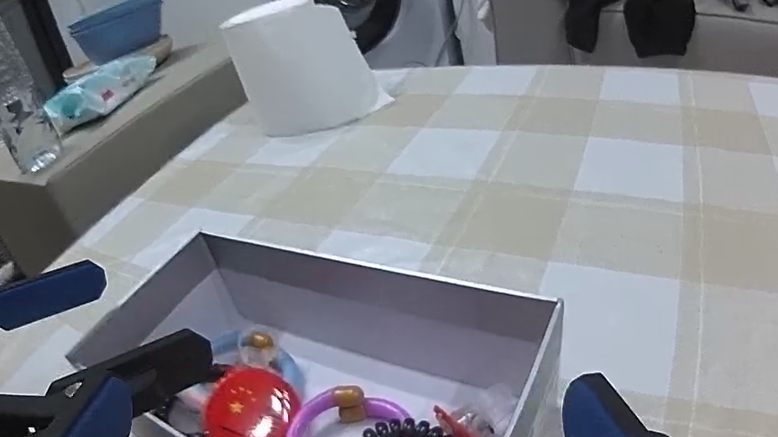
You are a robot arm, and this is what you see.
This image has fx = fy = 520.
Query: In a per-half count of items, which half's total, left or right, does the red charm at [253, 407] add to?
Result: Left.
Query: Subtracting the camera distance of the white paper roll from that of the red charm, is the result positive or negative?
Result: Negative.
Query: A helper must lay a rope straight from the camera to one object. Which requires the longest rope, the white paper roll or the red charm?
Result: The white paper roll.
